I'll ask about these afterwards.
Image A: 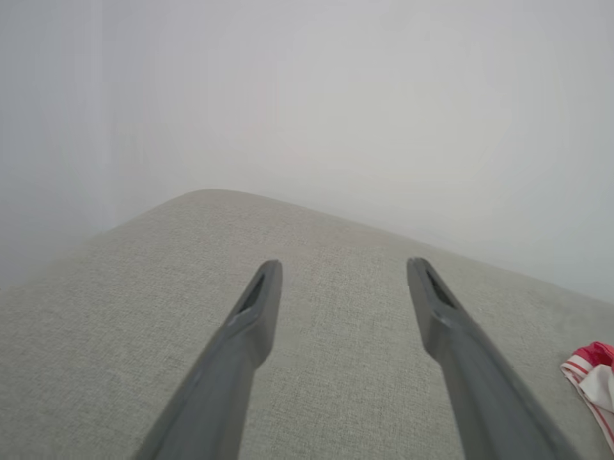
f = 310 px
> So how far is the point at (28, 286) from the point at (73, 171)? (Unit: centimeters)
I'd say 62.2 cm.
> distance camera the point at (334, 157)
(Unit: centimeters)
Around 64.1 cm.
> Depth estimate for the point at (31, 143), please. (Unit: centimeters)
Looks like 78.0 cm.
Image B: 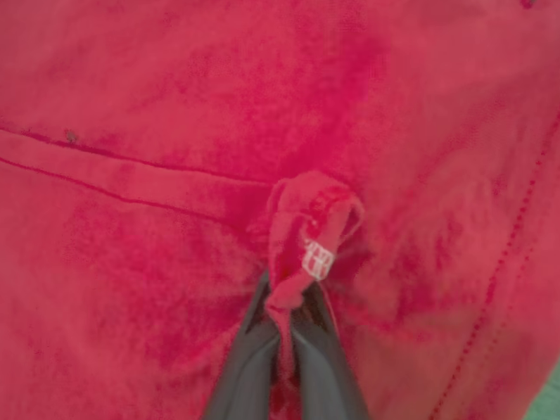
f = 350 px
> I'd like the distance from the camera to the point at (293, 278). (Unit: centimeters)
It's roughly 7.9 cm from the lens.
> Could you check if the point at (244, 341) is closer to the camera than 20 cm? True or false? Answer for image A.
True
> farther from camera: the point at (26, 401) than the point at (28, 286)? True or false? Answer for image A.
False
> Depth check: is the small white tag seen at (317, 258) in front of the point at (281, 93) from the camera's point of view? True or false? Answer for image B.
True
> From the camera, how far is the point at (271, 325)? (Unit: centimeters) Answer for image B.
About 7.5 cm.
